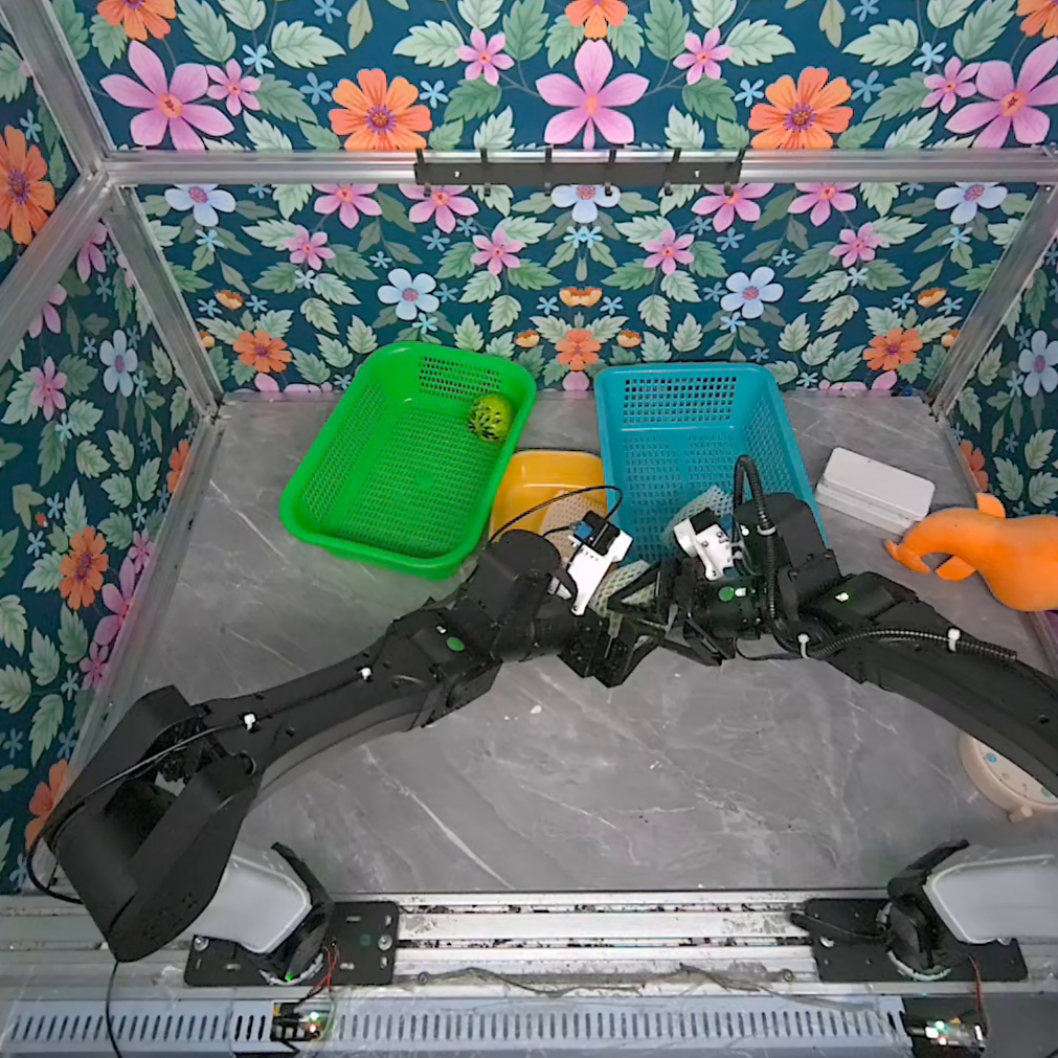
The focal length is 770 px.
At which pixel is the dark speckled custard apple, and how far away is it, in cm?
(489, 419), 111.1 cm
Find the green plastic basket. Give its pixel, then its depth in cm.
(400, 478), 111.7 cm
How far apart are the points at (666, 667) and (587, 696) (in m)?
0.105
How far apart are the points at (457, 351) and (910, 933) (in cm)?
90.3
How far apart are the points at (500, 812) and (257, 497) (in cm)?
56.4
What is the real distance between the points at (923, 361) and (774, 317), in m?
0.275
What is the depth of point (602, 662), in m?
0.730
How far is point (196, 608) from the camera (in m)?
0.999
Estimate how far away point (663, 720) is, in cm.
89.9
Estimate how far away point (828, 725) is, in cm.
89.7
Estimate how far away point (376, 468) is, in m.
1.130
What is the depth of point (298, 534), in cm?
96.6
